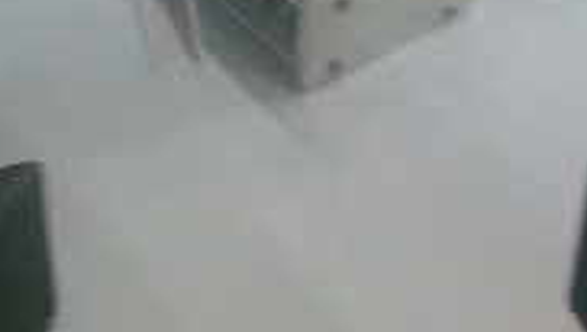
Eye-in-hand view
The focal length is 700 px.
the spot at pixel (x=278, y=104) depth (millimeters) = 297
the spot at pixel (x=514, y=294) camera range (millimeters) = 235
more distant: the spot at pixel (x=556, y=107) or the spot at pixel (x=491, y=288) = spot at pixel (x=556, y=107)
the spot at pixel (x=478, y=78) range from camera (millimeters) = 313
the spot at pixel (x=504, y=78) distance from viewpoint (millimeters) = 314
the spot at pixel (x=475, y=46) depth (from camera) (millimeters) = 330
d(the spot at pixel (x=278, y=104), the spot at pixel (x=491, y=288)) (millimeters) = 116
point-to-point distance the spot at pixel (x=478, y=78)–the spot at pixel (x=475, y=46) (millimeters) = 24
